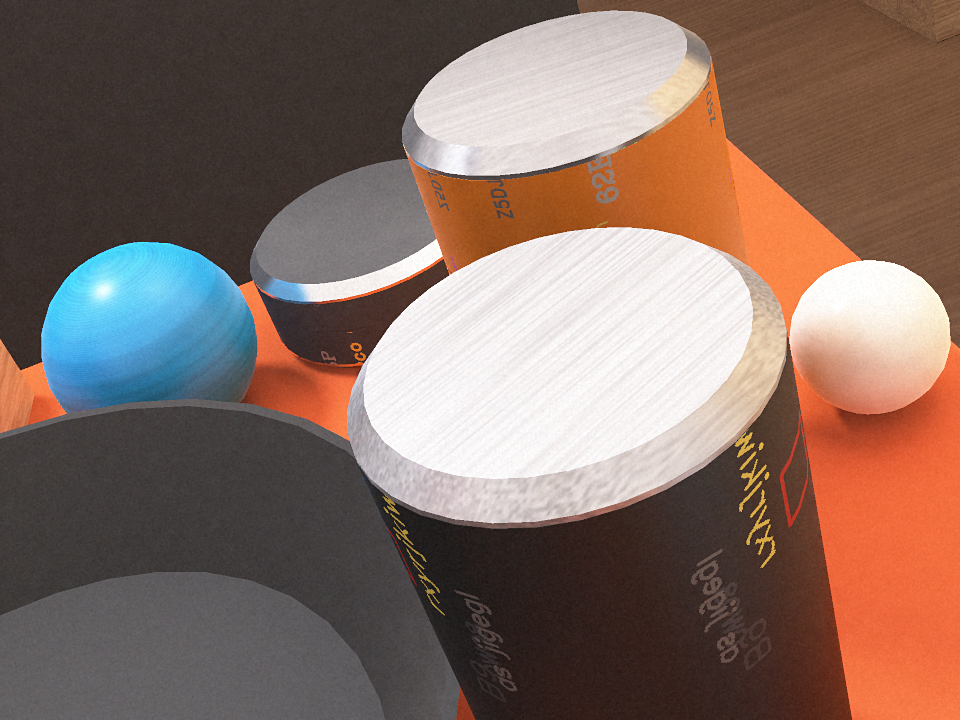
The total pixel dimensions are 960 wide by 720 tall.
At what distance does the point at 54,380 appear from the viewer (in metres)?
0.369

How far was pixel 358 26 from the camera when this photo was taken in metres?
0.634

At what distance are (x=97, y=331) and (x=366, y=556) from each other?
0.120m

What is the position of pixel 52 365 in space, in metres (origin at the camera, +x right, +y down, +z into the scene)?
(-0.129, 0.002, 0.367)

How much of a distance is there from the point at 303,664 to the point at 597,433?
0.170m

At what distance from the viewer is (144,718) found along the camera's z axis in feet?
0.996

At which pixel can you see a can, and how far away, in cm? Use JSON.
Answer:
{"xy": [347, 263], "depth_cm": 39.3}

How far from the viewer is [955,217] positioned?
1.824 m

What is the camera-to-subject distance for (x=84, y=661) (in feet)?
1.070

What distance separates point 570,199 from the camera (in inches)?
9.09

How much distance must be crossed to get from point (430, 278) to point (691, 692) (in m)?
0.229

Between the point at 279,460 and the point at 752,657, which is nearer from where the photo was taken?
the point at 752,657

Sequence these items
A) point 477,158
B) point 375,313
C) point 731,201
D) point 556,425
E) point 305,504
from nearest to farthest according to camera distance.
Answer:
point 556,425
point 477,158
point 731,201
point 305,504
point 375,313

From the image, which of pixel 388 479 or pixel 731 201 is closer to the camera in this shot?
pixel 388 479

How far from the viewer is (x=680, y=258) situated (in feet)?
0.604

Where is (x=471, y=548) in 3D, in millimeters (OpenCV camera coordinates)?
(-1, 25, 161)

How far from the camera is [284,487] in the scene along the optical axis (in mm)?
319

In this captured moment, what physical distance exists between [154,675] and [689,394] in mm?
207
